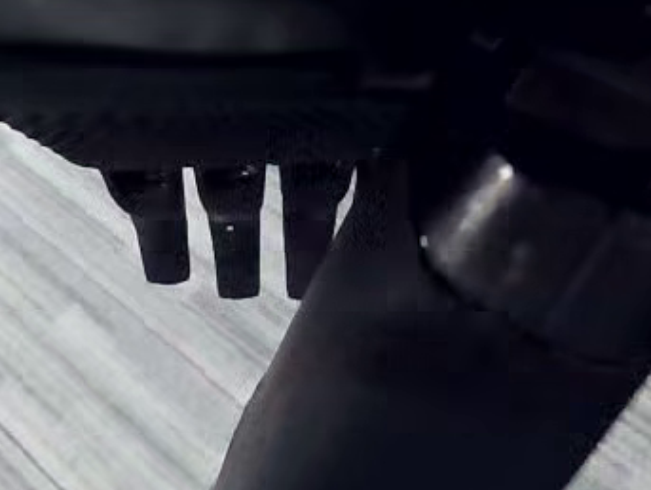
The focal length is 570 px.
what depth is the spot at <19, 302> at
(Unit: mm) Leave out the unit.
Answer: 692
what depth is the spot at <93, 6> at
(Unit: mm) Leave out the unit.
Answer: 46
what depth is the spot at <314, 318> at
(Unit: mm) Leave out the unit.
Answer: 82
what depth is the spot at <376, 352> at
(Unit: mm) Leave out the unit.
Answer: 73
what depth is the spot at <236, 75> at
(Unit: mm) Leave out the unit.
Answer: 51
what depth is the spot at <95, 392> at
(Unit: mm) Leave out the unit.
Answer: 635
